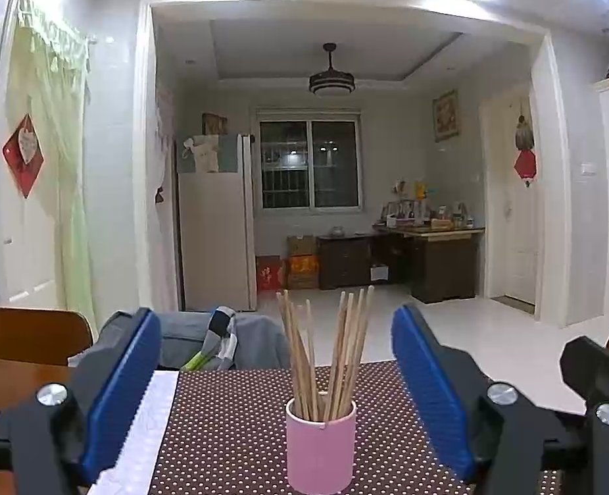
Find which of pixel (172,125) and the pink cup at (321,447) lies farther from the camera.
pixel (172,125)
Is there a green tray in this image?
No.
